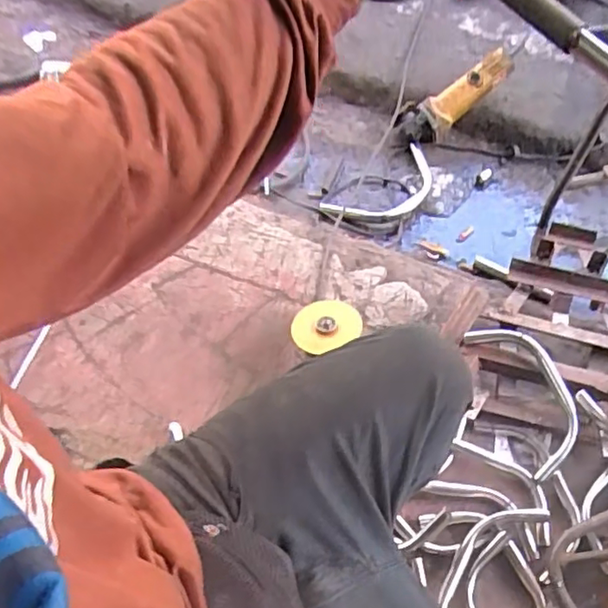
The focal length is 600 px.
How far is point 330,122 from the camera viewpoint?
141.4cm

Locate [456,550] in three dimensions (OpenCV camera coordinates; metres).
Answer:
(0.194, 0.315, 0.706)

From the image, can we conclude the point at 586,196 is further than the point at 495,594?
Yes

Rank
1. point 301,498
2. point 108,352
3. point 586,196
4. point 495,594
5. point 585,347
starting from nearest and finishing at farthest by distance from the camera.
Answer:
1. point 301,498
2. point 495,594
3. point 585,347
4. point 108,352
5. point 586,196

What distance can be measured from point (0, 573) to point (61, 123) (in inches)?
9.53

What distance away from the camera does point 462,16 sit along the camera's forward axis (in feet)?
4.827

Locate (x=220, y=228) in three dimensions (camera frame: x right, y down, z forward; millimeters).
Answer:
(-127, -109, 1062)

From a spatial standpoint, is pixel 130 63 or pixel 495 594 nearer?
pixel 130 63

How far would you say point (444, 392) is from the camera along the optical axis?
1.848 feet

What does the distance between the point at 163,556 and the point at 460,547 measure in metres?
0.429

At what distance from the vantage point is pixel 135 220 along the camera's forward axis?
404 millimetres

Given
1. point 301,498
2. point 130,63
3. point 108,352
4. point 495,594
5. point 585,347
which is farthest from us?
point 108,352

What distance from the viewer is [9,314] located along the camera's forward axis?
0.364 meters

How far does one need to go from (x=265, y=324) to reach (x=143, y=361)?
187 mm

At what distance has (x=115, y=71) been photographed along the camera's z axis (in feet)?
1.286

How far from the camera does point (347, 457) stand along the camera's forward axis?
534 mm

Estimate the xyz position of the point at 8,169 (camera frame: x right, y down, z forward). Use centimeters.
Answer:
(-12.7, -5.4, 30.7)

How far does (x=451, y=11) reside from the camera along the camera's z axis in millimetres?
1471

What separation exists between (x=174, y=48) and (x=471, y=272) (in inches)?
32.98

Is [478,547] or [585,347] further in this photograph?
[585,347]

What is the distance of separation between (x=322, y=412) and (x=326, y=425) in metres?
0.012

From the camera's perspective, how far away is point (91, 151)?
1.155 ft

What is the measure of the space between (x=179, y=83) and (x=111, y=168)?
0.072 m
